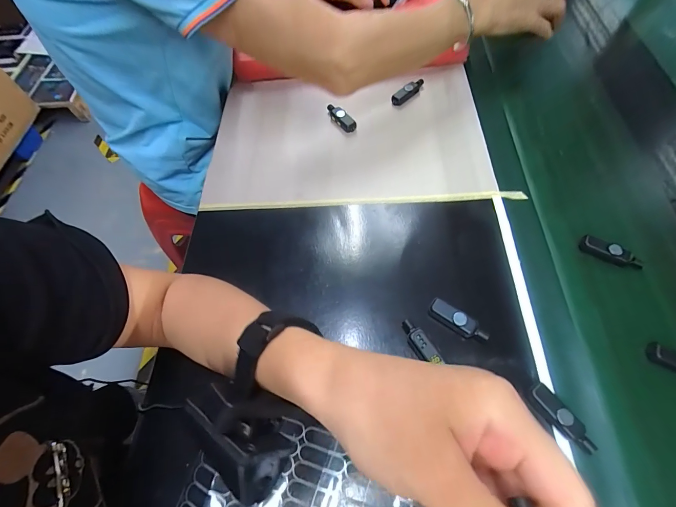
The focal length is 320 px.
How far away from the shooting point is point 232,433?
0.16 meters

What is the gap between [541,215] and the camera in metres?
0.36

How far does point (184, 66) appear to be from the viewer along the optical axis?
0.43 metres

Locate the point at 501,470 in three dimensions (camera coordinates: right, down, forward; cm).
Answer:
(5.9, 7.9, 11.7)

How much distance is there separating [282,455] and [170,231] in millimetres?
765

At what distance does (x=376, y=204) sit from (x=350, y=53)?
163mm

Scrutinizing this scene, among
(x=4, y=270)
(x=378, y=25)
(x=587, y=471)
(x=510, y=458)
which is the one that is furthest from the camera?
(x=378, y=25)

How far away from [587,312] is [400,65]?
0.34 m

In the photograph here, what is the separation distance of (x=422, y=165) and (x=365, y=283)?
20.7cm

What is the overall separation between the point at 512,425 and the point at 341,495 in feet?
0.67

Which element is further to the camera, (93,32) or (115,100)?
(115,100)

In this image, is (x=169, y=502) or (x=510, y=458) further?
(x=169, y=502)

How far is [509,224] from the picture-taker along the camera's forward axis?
0.36 metres

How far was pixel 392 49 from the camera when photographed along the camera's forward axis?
362 millimetres

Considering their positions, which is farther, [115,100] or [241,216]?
[115,100]

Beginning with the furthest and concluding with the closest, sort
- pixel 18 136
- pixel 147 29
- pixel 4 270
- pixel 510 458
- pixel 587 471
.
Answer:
pixel 18 136 → pixel 147 29 → pixel 587 471 → pixel 4 270 → pixel 510 458

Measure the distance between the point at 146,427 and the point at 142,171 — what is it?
43.9cm

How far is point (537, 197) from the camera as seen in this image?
376mm

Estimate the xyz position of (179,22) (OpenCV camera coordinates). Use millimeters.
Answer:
(-164, -239, 331)

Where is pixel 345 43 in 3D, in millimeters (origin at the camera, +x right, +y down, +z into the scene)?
(8, -215, 329)

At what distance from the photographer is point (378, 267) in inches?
13.85

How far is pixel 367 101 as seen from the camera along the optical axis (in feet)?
1.54

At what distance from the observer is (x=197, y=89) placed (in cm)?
47.8
